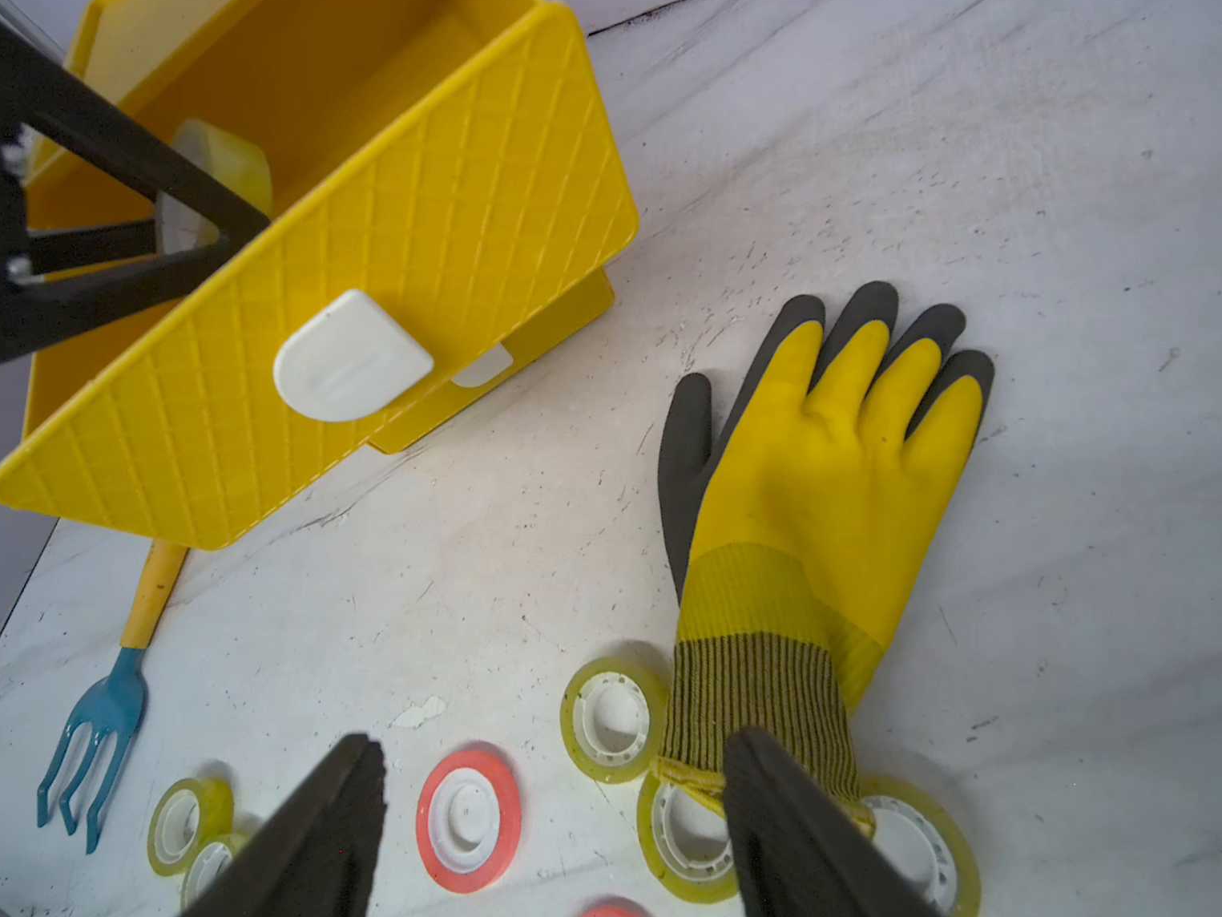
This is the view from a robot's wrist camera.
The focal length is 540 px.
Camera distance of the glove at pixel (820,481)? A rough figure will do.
About 23 centimeters
